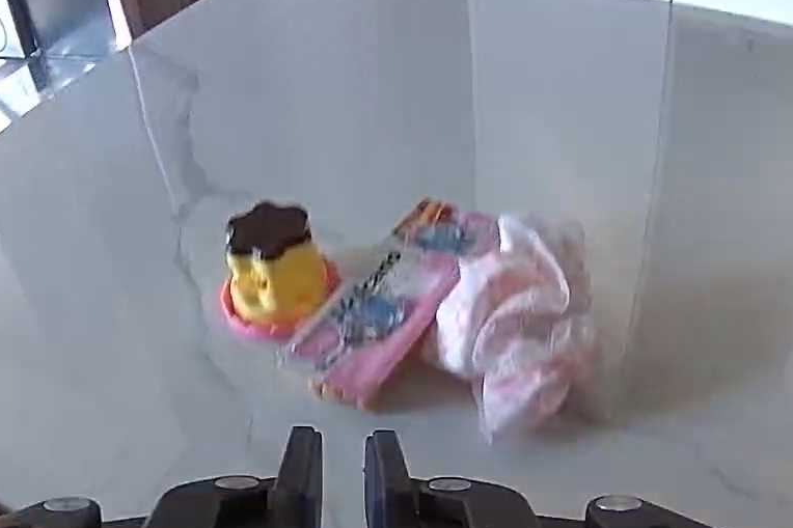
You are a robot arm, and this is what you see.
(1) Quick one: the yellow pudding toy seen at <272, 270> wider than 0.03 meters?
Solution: Yes.
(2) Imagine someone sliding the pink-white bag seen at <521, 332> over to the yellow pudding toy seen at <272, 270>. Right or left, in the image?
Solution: Left.
